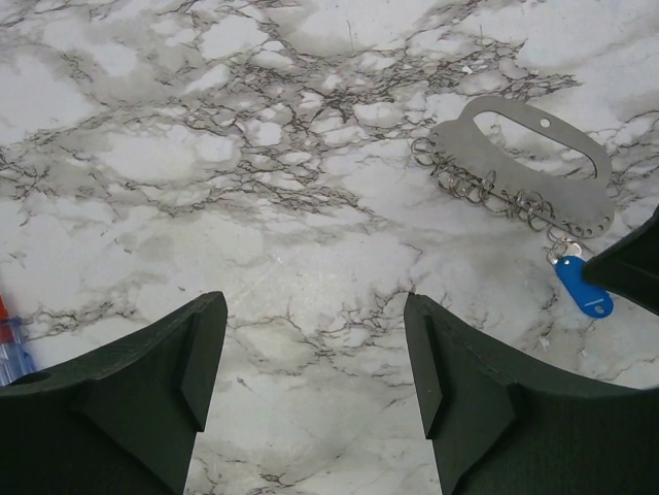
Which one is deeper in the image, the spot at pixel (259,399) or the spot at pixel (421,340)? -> The spot at pixel (259,399).
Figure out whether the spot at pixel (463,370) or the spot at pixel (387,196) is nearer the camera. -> The spot at pixel (463,370).
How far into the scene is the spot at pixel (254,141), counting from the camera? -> Around 32.7 centimetres.
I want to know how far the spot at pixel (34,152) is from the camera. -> Around 33.4 centimetres.
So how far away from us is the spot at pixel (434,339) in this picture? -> Around 11.3 centimetres.
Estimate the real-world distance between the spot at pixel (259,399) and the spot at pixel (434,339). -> Around 21.0 centimetres.
